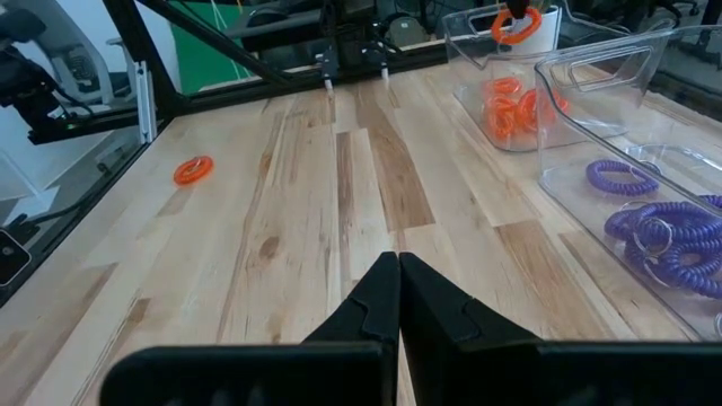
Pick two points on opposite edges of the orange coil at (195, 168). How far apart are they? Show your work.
Real span ≈ 5.6 cm
Endpoints: (173, 180), (212, 161)
Span in the image = √((212 - 173)² + (180 - 161)²) = 43 px
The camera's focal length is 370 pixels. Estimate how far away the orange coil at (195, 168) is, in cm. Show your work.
Distance from the camera = focal length · real span / span in the image = 370 · 5.6 / 43 = 48.2 cm
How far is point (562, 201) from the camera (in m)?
0.33
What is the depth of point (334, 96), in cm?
67.6
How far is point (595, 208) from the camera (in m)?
0.31
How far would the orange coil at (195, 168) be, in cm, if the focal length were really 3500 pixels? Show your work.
Distance from the camera = focal length · real span / span in the image = 3500 · 5.6 / 43 = 455.8 cm
